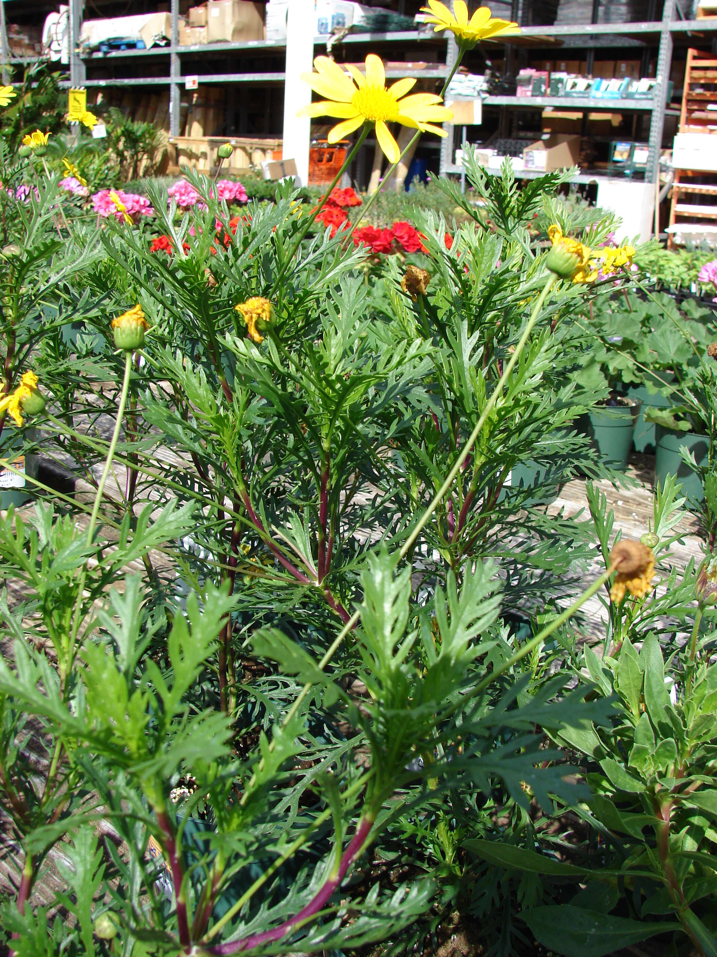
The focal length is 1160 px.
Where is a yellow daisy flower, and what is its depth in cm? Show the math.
Position in the image: (371, 101)
Edges: (302, 79), (449, 121)
Size in the image = √((449 - 302)² + (121 - 79)²) = 153 px
Actual size ≈ 6.9 cm
Depth = focal length × actual size / size in the image = 1160 × 6.9 / 153 = 52.3 cm
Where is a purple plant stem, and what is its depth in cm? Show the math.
Position in the image: (311, 905)
Edges: (217, 955), (372, 825)
Size in the image = √((372 - 217)² + (955 - 825)²) = 202 px
Actual size ≈ 8.0 cm
Depth = focal length × actual size / size in the image = 1160 × 8.0 / 202 = 45.9 cm
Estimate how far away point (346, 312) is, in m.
0.510
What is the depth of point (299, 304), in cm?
52.1
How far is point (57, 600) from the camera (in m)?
0.480
